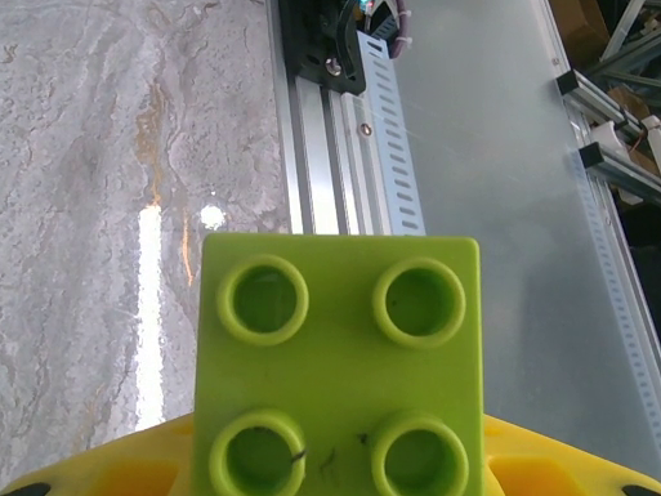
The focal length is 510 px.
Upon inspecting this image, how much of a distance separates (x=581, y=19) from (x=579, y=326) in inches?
124.66

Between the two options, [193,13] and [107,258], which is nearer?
[107,258]

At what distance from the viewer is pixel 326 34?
1.213 feet

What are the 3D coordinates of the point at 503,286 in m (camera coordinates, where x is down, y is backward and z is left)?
(0.034, -0.443, -0.151)

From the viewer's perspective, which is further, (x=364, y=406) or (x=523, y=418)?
(x=523, y=418)

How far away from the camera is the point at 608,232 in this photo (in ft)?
2.203

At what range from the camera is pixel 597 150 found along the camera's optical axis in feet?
2.246

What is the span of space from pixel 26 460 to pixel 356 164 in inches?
10.25

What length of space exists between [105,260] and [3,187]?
0.049 metres

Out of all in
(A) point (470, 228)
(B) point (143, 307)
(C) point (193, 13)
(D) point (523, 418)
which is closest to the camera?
(B) point (143, 307)

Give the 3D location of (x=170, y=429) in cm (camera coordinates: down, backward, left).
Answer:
(2.8, -7.8, 2.5)

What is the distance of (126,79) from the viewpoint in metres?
0.258

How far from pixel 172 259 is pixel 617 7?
12.920 feet

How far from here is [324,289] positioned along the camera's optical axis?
56 mm

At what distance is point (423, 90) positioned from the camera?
460 millimetres

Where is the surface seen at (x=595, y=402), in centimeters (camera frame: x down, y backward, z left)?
(15.1, -49.2, -25.9)

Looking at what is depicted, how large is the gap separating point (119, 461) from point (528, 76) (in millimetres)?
708

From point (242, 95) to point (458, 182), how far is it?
220mm

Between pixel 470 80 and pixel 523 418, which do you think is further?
pixel 470 80

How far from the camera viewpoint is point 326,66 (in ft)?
1.178

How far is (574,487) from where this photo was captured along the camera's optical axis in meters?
0.061

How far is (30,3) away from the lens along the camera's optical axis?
236mm

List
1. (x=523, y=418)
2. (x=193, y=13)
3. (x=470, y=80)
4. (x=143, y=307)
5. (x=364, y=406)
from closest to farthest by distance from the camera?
(x=364, y=406) < (x=143, y=307) < (x=193, y=13) < (x=523, y=418) < (x=470, y=80)
